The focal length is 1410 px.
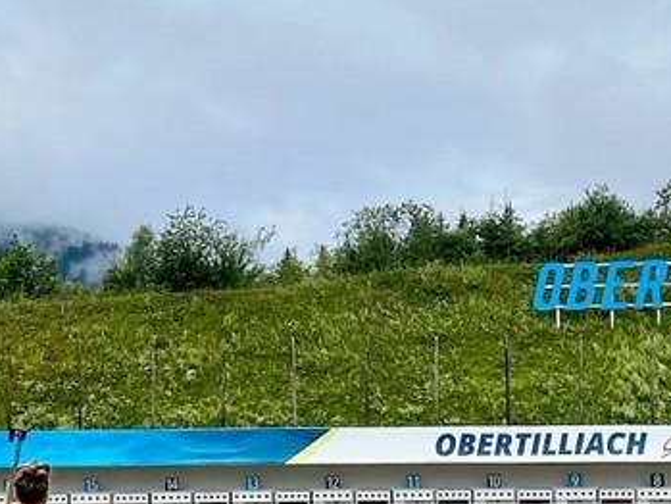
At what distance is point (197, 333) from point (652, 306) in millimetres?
22842

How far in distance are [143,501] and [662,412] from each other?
23.1 metres

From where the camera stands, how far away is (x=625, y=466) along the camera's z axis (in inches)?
1860

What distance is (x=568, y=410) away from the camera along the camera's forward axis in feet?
188

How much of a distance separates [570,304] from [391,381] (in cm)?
1144

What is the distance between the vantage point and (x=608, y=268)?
227 feet

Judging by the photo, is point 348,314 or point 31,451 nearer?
point 31,451

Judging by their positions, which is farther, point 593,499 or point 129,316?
point 129,316

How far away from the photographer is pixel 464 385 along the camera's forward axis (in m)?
61.1

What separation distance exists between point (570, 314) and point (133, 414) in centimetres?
2200

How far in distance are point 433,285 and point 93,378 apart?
2136 cm

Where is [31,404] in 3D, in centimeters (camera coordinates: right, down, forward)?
(-1362, 691, 6427)

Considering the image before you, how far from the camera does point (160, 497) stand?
146 feet

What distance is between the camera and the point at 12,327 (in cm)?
7537

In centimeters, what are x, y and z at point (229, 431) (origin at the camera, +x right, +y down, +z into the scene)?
(-351, 599, 4709)

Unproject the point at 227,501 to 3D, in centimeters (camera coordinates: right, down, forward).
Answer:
(-326, 756, 4281)

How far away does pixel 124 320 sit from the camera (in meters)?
75.7

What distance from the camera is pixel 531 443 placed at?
45442 mm

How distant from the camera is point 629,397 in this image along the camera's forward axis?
191ft

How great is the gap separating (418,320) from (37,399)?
1918cm

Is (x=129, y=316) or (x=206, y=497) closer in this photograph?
(x=206, y=497)
